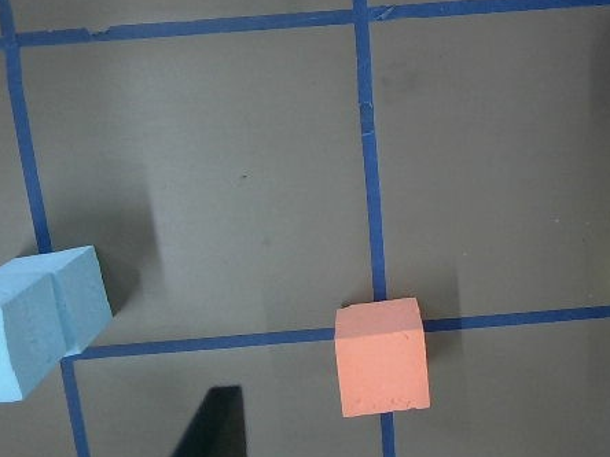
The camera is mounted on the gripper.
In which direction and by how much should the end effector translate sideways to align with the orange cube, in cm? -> 1.8 cm left
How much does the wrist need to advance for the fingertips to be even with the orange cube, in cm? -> 26.7 cm
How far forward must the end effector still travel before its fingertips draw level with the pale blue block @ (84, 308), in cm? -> 27.8 cm
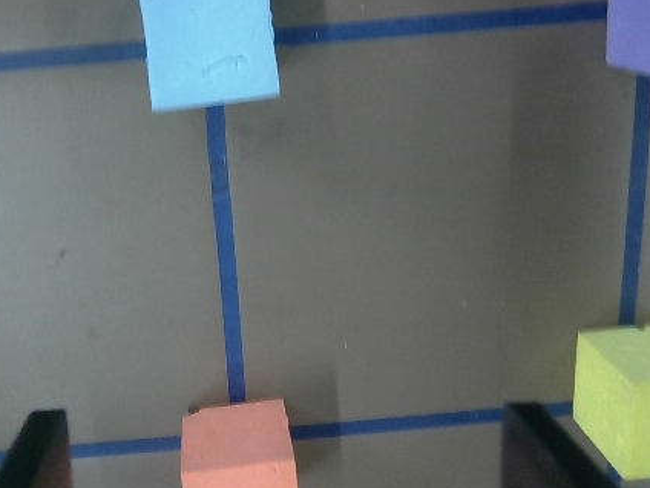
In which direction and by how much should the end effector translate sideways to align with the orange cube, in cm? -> 0.9 cm left
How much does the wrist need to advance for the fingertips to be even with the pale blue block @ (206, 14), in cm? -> 16.7 cm
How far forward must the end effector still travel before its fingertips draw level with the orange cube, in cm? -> 20.6 cm
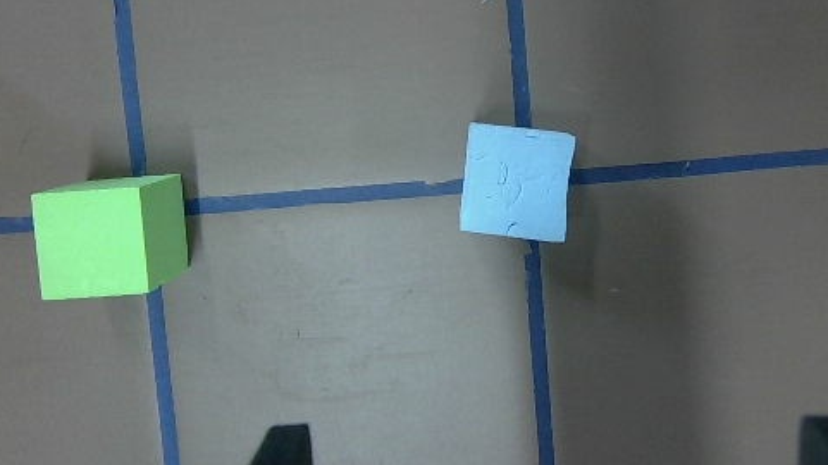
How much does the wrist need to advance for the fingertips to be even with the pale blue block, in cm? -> 29.9 cm
